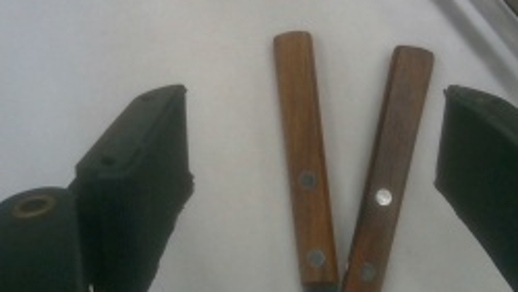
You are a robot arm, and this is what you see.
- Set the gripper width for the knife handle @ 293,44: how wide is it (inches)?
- 0.6 in
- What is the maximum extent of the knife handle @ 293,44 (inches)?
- 3.8 in
